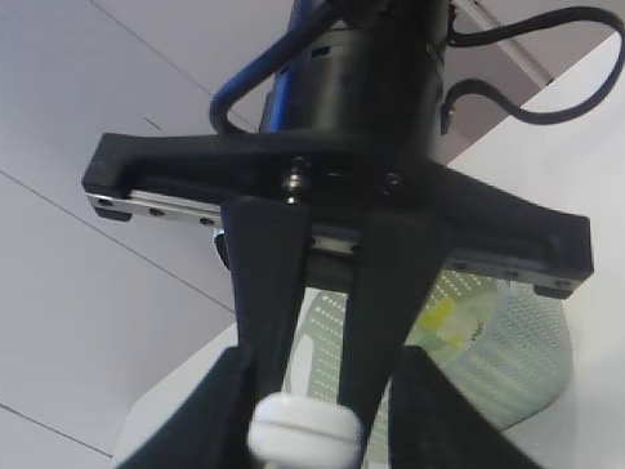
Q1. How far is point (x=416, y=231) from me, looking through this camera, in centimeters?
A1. 18 centimetres

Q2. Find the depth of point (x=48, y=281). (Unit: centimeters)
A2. 106 centimetres

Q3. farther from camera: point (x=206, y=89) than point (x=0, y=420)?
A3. Yes

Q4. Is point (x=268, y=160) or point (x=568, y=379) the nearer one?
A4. Point (x=268, y=160)

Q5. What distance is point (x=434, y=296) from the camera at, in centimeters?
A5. 54 centimetres

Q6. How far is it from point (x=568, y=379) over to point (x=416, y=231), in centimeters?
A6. 29 centimetres

